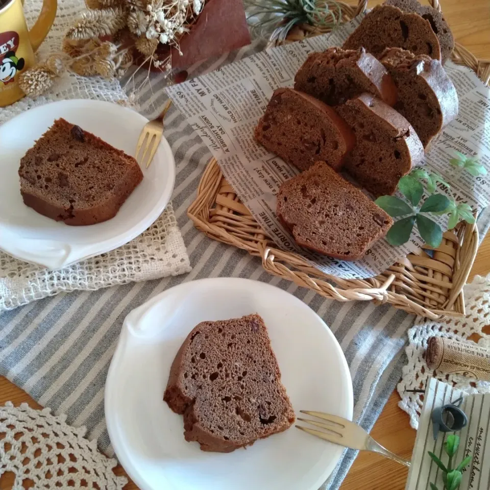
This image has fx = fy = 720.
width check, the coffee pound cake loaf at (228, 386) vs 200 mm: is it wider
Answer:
no
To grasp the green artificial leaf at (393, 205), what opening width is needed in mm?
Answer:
around 13 mm
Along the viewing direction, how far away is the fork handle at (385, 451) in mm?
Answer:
around 414 mm
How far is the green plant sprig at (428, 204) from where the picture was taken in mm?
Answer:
around 478 mm
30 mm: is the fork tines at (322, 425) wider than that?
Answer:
no
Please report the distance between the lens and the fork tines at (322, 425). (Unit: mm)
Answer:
around 416 mm
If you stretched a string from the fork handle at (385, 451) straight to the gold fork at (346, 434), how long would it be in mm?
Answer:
around 25 mm
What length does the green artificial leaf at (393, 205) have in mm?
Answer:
around 26 mm
